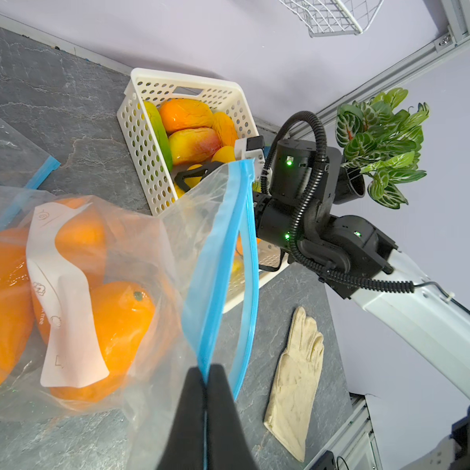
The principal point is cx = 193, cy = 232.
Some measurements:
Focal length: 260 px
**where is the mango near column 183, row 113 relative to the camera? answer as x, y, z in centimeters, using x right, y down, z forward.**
(-2.5, -18.2, 43.2)

